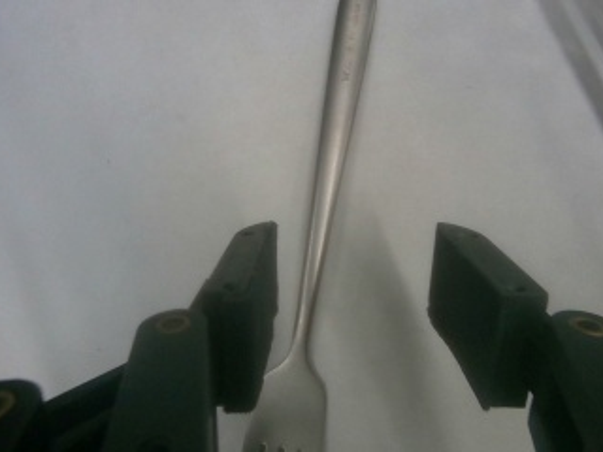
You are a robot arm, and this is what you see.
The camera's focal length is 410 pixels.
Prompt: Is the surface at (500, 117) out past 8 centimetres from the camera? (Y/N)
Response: Y

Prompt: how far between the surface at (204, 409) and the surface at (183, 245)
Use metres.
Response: Around 0.093 metres

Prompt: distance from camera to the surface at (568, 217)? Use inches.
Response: Around 5.2 inches

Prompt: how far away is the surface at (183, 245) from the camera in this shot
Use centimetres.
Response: Around 13.9 centimetres

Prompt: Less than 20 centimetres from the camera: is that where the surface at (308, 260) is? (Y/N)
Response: Y

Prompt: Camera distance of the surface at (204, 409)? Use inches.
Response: Around 2.0 inches

